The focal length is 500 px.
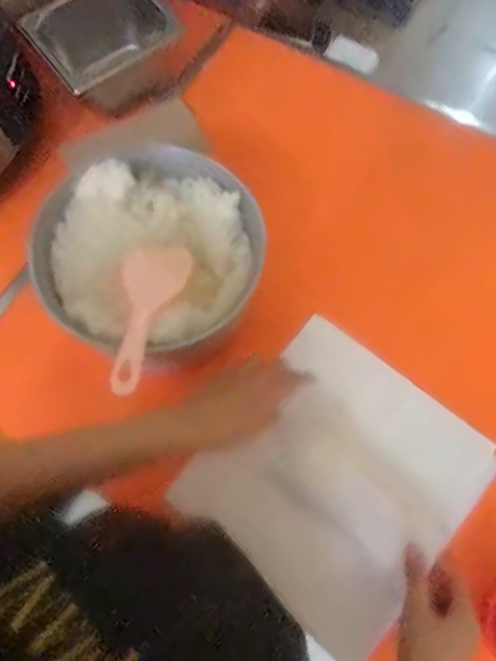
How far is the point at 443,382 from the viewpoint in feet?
2.562

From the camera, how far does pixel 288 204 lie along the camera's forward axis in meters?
0.819

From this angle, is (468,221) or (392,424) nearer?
(392,424)

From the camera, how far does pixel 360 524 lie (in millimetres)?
553

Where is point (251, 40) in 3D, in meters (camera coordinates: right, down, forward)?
(0.006, -0.409, 0.699)

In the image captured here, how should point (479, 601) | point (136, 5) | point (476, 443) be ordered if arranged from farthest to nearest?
1. point (136, 5)
2. point (476, 443)
3. point (479, 601)

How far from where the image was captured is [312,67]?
0.736 meters

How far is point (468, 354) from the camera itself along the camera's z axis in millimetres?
771

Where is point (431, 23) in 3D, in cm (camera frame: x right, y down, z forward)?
(72.1, -120.9, 195.3)

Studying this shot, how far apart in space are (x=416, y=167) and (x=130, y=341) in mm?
571

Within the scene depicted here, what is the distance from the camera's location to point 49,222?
0.516 metres

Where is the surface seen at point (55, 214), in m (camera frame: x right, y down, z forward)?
(-0.201, -0.122, 0.518)

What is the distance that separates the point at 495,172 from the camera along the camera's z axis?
2.461 feet

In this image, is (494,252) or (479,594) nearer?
(479,594)

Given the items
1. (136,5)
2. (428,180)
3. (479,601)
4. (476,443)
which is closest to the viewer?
(479,601)

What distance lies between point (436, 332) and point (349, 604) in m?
0.444

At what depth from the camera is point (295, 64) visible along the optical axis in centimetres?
72.9

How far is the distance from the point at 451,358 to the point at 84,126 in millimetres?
651

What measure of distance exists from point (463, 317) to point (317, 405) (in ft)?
1.127

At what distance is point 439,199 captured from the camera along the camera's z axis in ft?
2.580

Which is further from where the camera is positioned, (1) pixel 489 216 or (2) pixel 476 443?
(1) pixel 489 216

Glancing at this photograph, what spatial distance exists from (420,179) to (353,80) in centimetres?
18.4

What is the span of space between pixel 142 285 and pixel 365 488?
13.21 inches
